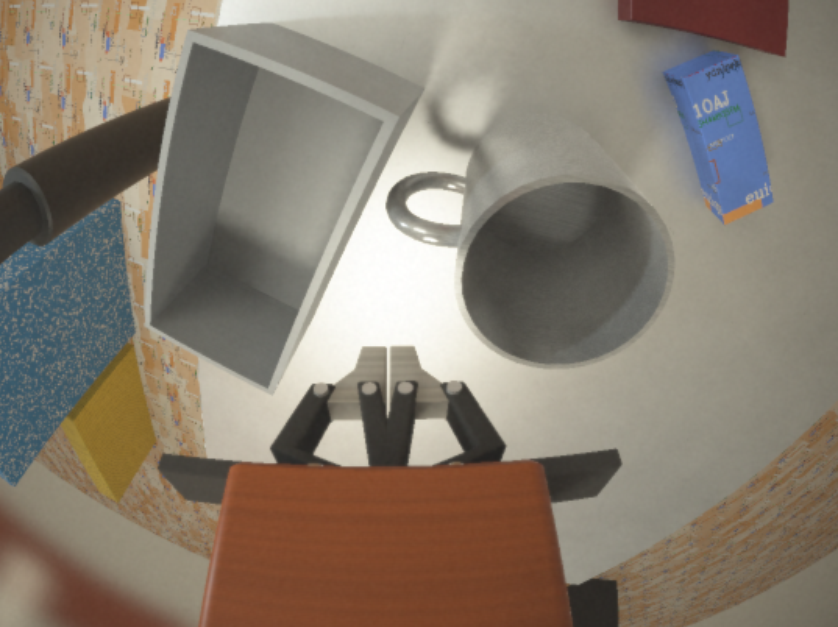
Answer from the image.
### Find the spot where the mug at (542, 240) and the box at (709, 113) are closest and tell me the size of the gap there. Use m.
0.055 m

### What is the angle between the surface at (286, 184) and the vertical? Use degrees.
90°

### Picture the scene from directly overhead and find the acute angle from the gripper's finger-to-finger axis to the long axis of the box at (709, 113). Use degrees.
58°

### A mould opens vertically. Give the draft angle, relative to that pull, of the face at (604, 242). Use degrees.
0°

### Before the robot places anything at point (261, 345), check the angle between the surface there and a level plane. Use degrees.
90°

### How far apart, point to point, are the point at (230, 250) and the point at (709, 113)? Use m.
0.331 m

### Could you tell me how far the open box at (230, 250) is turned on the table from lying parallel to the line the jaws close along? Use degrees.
63°

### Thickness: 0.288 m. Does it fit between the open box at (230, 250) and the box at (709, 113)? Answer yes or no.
no

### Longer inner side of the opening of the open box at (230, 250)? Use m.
0.188 m

